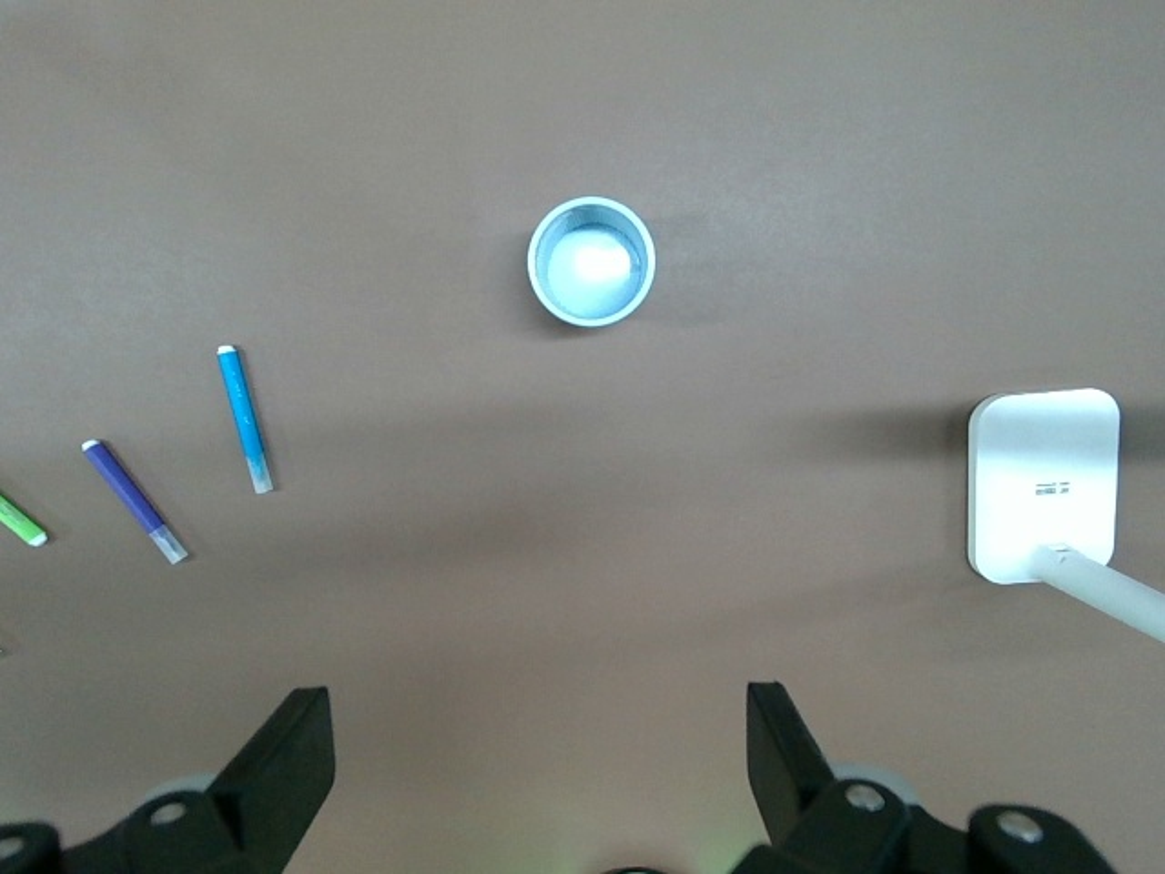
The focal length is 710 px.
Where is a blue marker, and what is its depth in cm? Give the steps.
Pixel: (244, 419)
Edge pixels: (226, 347), (264, 491)
Apparent size = √((264 - 226)² + (491 - 347)²) = 149 px
Actual size ≈ 13.1 cm
Distance = focal length × actual size / apparent size = 710 × 13.1 / 149 = 62.4 cm
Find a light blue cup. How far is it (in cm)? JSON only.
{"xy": [590, 263], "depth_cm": 58.3}
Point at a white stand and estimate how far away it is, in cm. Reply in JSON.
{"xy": [1042, 483], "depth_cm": 59.9}
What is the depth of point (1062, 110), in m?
0.560
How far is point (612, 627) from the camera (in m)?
0.655
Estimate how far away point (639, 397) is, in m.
0.614
